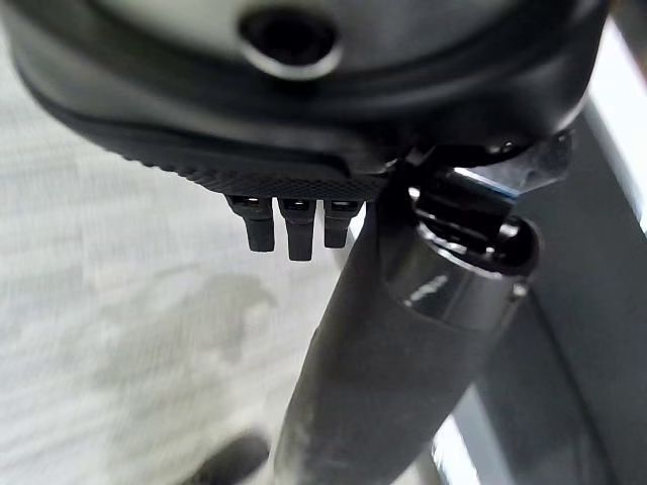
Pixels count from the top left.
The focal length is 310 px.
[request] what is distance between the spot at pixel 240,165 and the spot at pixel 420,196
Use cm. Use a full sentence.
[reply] A straight line from the spot at pixel 240,165 to the spot at pixel 420,196 would be 3.7 cm long.
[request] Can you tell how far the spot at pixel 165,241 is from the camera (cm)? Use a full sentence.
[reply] The estimated depth of the spot at pixel 165,241 from the camera is 58.1 cm.
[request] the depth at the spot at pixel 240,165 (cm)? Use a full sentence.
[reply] Relative to the camera, the spot at pixel 240,165 sits at a depth of 6.2 cm.
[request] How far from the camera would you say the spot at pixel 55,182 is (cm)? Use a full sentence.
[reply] The estimated depth of the spot at pixel 55,182 from the camera is 55.6 cm.
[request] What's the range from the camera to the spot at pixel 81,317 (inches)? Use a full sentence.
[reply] The range from the camera to the spot at pixel 81,317 is 20.7 in.
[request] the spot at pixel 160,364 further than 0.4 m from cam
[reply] Yep.
